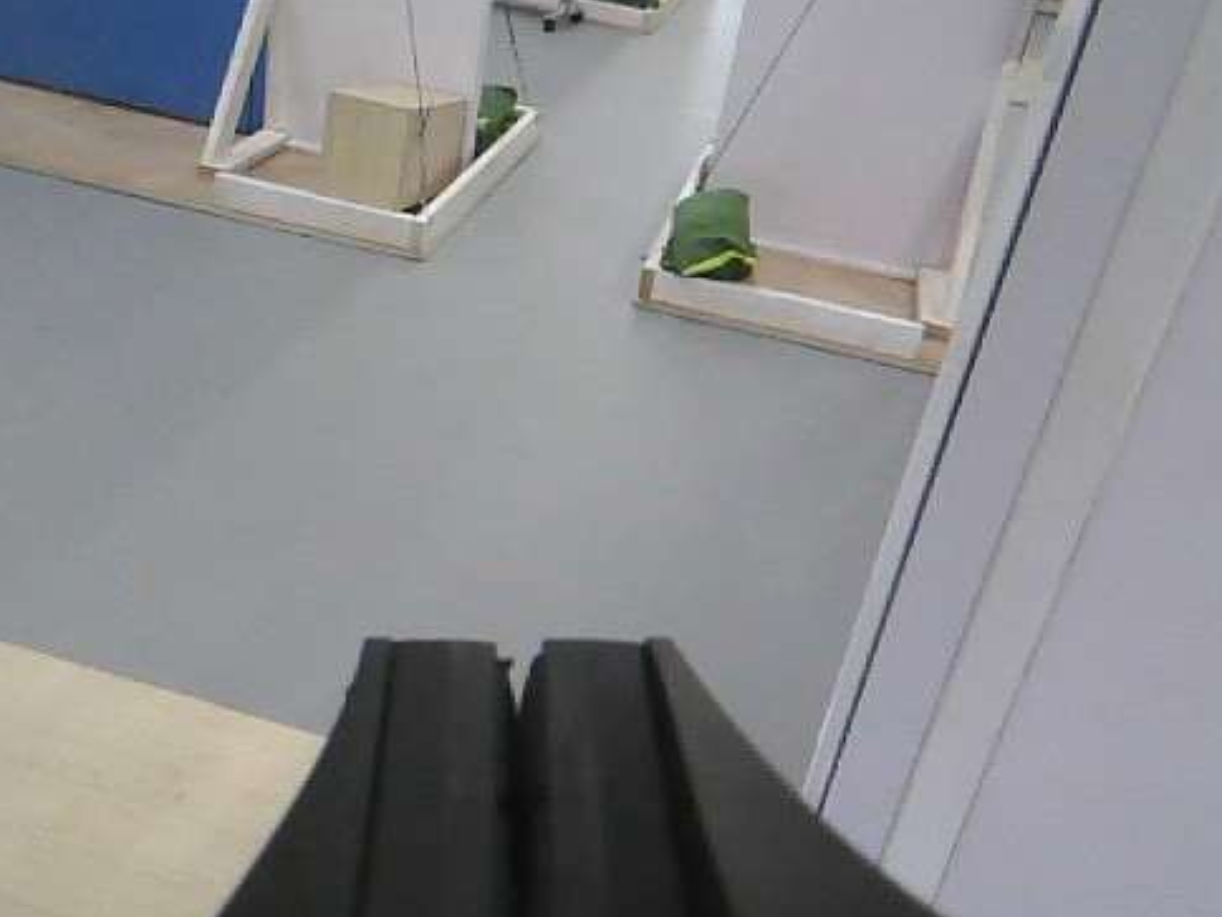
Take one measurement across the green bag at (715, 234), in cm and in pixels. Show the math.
Physical span ≈ 17.3 cm
Opposite edges: (672, 234), (748, 234)
Span in pixels = 748 − 672 = 76 px
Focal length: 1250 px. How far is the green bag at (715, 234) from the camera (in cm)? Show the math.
Distance = focal length × physical span / span in pixels = 1250 × 17.3 / 76 = 284.5 cm
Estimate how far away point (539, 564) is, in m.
1.92
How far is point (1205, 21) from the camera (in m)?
0.42
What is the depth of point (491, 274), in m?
2.92
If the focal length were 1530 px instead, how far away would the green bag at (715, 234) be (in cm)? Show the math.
Distance = focal length × physical span / span in pixels = 1530 × 17.3 / 76 = 348.3 cm
